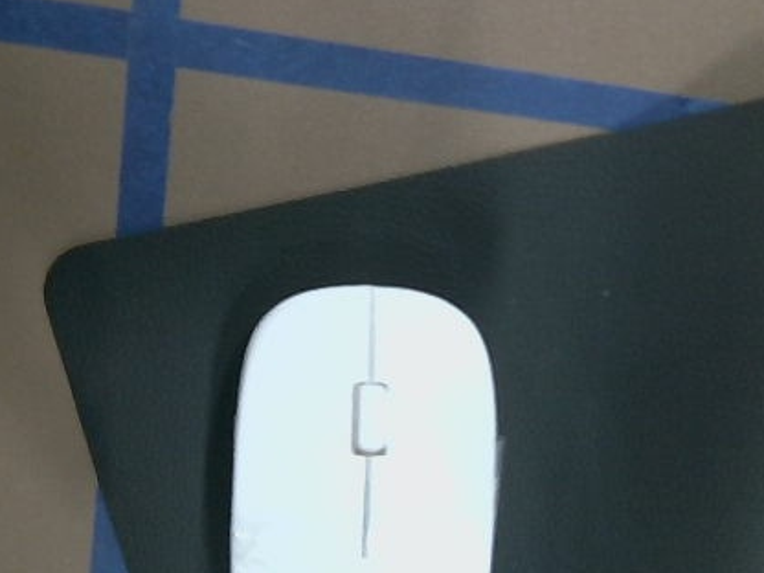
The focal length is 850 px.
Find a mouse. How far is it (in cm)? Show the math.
Position in the image: (364, 467)
Edge pixels: (232, 511), (495, 521)
Apparent span = √((495 − 232)² + (521 − 511)²) = 263 px
True span ≈ 5.7 cm
Distance from the camera = focal length × true span ÷ apparent span = 850 × 5.7 ÷ 263 = 18.4 cm
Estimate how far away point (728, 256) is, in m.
0.20
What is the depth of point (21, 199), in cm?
18.5
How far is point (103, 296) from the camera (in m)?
0.19
